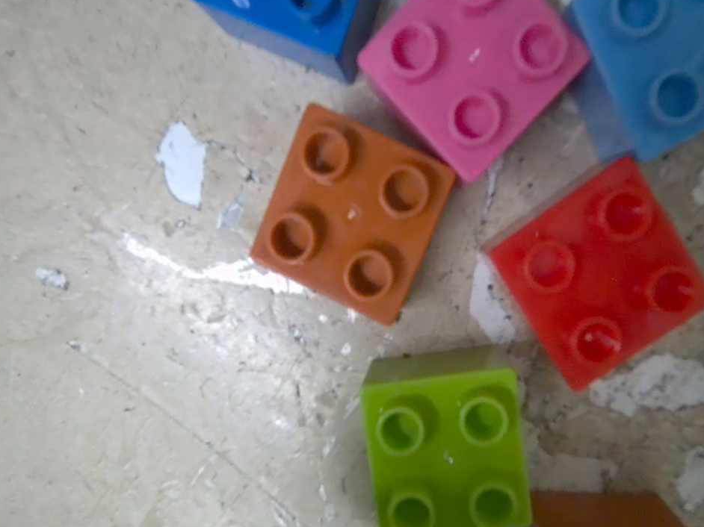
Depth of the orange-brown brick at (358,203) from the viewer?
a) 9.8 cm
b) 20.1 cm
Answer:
a
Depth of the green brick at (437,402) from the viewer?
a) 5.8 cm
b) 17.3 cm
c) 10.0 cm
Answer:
c
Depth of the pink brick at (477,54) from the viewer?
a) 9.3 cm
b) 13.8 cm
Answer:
a
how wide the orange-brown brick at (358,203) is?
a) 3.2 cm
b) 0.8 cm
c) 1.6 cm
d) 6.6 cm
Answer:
a
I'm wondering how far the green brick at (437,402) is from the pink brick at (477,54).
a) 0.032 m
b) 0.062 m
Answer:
b
